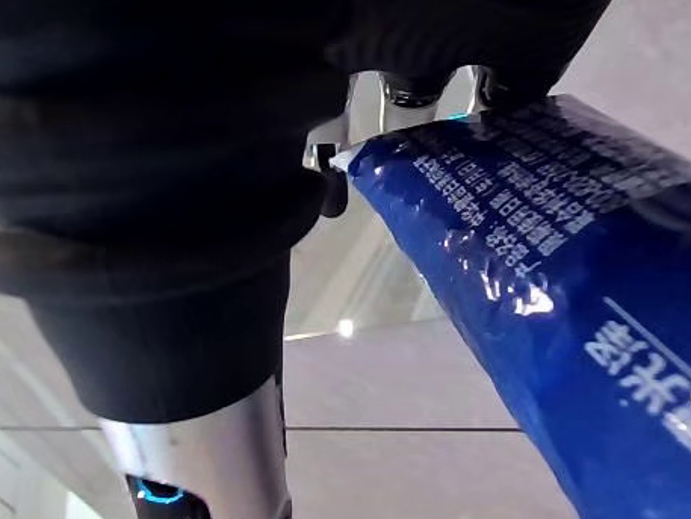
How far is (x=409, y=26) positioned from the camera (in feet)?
0.221

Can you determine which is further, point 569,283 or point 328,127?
point 328,127

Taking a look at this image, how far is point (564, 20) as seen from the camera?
3.05 inches

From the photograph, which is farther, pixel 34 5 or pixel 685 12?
pixel 685 12

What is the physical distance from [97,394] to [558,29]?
0.090m

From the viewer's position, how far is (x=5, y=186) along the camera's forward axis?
45 mm

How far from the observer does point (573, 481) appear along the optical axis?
6.7cm

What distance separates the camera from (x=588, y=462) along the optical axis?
0.208ft

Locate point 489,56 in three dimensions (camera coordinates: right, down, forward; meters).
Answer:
(0.024, -0.034, 0.082)

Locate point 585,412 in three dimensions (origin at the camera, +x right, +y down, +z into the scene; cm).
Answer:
(3.4, 2.2, 6.4)

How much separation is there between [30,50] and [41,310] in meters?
0.031

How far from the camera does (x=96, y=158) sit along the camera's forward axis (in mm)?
43

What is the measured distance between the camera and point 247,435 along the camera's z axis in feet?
0.221

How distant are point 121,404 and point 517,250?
67 millimetres

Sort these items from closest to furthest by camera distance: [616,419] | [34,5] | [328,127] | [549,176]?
[34,5] < [616,419] < [549,176] < [328,127]

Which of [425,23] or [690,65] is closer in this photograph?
[425,23]

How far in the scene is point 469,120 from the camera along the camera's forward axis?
11.0cm

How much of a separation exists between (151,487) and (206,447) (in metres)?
0.012

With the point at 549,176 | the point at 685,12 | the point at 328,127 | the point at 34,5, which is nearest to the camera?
the point at 34,5

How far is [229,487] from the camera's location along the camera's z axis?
68mm

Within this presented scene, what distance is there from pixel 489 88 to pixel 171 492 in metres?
0.103

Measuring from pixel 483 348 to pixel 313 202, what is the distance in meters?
0.043

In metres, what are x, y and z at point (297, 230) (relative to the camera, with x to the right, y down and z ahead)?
(-0.006, -0.004, 0.061)
